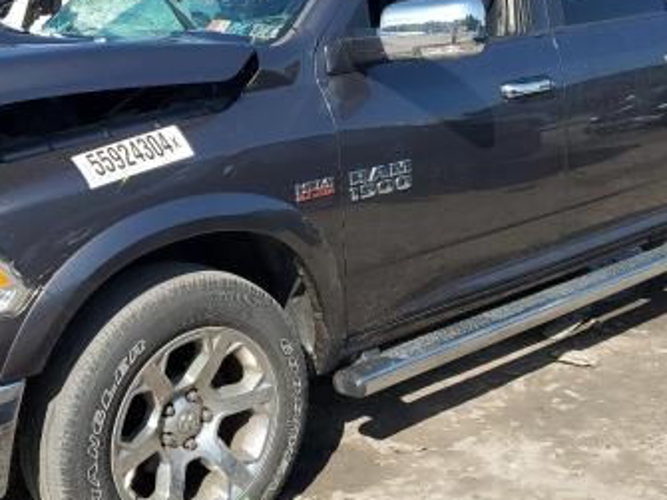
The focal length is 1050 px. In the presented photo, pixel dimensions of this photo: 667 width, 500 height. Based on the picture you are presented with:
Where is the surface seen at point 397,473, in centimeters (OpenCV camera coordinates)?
(22, 77, 369)

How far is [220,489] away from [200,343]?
1.53 feet

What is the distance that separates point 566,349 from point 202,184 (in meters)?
2.46

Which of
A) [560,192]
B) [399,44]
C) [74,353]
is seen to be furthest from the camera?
[560,192]

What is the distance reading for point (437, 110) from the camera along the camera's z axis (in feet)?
11.5

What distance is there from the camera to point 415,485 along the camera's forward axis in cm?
361

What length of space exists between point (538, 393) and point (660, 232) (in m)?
1.01

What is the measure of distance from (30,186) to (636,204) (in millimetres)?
2811

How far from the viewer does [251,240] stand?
3.21 metres

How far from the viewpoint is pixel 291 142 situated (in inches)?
122

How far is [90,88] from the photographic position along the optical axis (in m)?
2.68

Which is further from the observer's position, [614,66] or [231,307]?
[614,66]

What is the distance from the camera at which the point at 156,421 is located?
2918mm

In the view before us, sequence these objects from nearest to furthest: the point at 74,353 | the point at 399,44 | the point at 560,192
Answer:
the point at 74,353, the point at 399,44, the point at 560,192

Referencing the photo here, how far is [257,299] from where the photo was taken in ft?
10.0

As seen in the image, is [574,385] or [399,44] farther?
[574,385]

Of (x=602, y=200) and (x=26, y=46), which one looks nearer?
(x=26, y=46)

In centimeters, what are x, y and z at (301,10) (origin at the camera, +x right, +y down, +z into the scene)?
(-10, -76, 330)

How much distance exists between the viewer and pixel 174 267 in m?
2.94

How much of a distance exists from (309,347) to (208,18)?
1.16 m

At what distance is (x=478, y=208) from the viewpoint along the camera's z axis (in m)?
3.71

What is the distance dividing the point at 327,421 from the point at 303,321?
0.81m

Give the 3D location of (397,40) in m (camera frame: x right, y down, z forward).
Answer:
(0.20, -0.65, 3.24)
